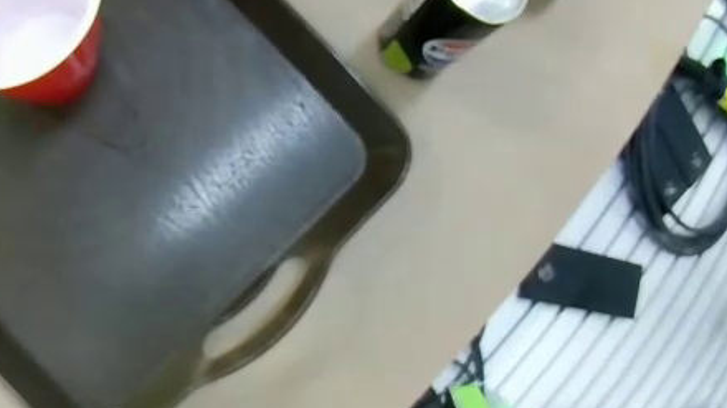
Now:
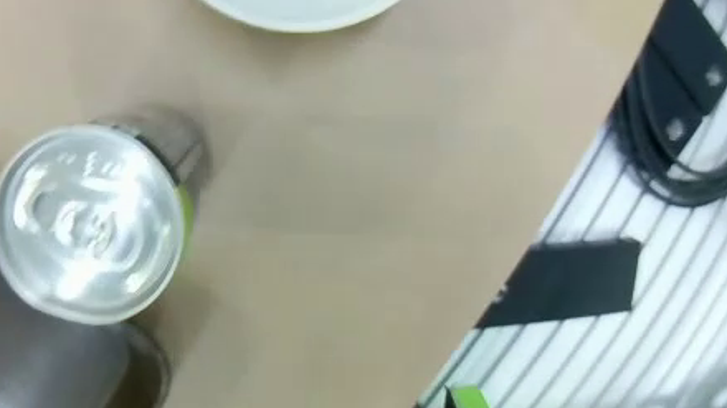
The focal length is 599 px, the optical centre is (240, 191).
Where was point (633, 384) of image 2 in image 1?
[625, 400]
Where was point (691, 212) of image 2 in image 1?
[676, 258]
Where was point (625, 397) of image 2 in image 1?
[622, 407]
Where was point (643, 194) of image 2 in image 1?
[644, 235]
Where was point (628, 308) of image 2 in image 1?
[633, 318]
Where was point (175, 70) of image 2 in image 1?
hidden
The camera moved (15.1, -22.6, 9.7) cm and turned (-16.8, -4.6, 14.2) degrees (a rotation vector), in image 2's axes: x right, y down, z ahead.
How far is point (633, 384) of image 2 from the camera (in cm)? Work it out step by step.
Same point in image 1: (625, 400)
Lens distortion: too large to triangulate
Depth ≈ 44.8 cm
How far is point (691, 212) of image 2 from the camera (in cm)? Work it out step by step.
Same point in image 1: (676, 258)
Lens distortion: too large to triangulate
Depth ≈ 40.5 cm
